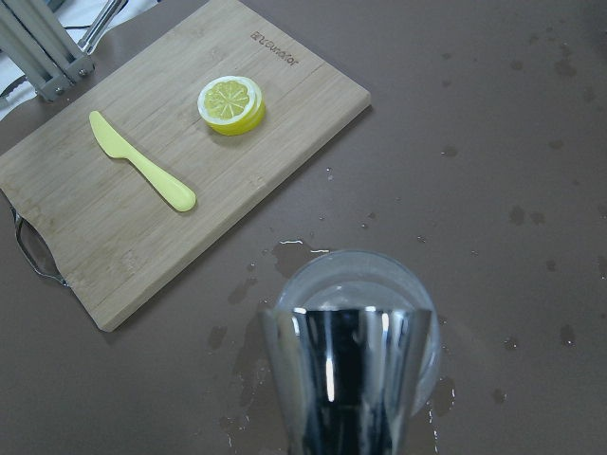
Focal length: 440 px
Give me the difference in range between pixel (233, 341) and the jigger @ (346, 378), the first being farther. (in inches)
The extra depth of pixel (233, 341) over the jigger @ (346, 378) is 9.8 in.
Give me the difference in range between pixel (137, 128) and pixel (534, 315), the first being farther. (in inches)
The extra depth of pixel (137, 128) over pixel (534, 315) is 4.2 in.
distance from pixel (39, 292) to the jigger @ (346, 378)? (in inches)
The real-world distance between pixel (39, 292) and the jigger @ (346, 378) is approximately 15.3 in.
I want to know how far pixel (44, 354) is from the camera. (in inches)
The distance from the camera to pixel (44, 354) is 15.2 in.
